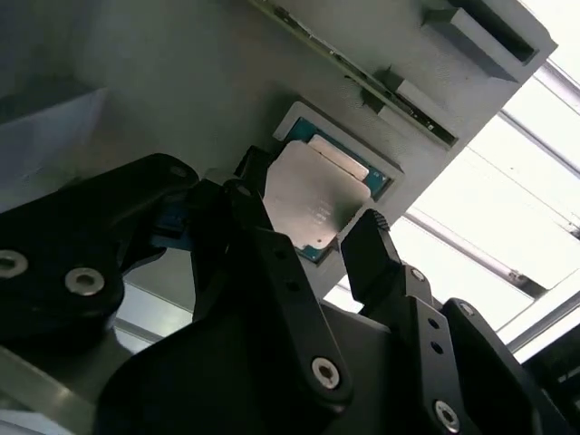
### Checking: how far is the cpu located at (x=317, y=190) from my camera right now? Reply in plain English.
Somewhere near 15.3 centimetres.

### Distance from the surface at (x=212, y=379) to the cpu located at (x=317, y=190)? Reply in plain English.
I get 10.1 centimetres.

### Does the surface at (x=550, y=109) appear closer to the camera than the surface at (x=423, y=326) in this picture? True or false?
False.

